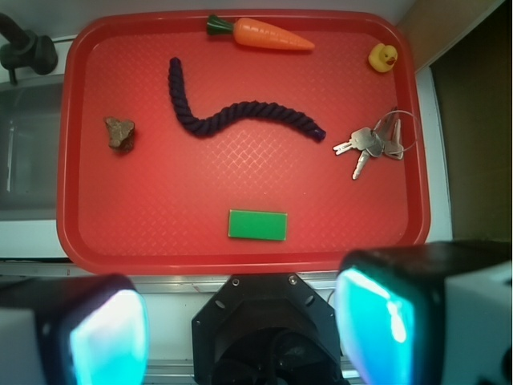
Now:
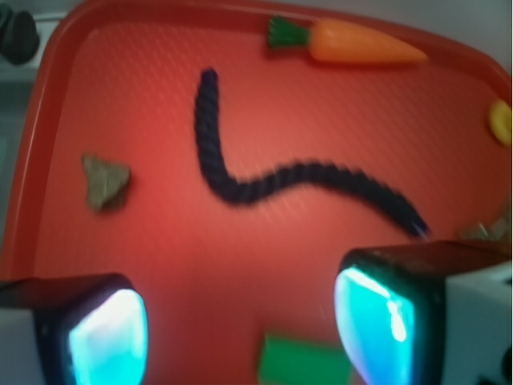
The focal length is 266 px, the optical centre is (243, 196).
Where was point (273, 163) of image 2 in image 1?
[221, 108]
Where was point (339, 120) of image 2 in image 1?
[261, 77]
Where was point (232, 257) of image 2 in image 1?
[204, 169]
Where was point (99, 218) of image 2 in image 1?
[118, 159]
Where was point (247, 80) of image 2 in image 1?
[199, 61]
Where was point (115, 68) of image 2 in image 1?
[114, 66]
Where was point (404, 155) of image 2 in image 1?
[306, 92]
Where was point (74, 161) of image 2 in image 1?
[96, 127]
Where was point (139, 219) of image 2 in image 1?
[143, 155]
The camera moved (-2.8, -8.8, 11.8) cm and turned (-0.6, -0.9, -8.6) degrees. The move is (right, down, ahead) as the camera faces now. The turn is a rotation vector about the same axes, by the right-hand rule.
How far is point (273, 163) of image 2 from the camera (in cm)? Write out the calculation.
In image 1: (221, 108)
Lens distortion: small
With the camera's turn undone = (221, 108) rotated by (0.6, 0.9, 8.6) degrees = (239, 103)
Disparity in y = 103 - 163 = -60 px
Pixels from centre = 103 - 196 = -93 px
Depth = (focal length · move down - pixels from centre · move ahead) / disparity = (266 · (-8.8) - (-93) · 11.8) / (-60) = (-2340.8 - (-1097.4)) / (-60) = -1243.4 / (-60) = 20.7 cm
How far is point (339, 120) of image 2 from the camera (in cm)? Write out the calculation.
In image 1: (261, 77)
Lens distortion: small
With the camera's turn undone = (261, 77) rotated by (0.6, 0.9, 8.6) degrees = (283, 78)
Disparity in x = 283 - 339 = -56 px
Pixels from centre = 283 - 243 = 40 px
Depth = (focal length · move right - pixels from centre · move ahead) / disparity = (266 · (-2.8) - 40 · 11.8) / (-56) = (-744.8 - 472) / (-56) = -1216.8 / (-56) = 21.7 cm
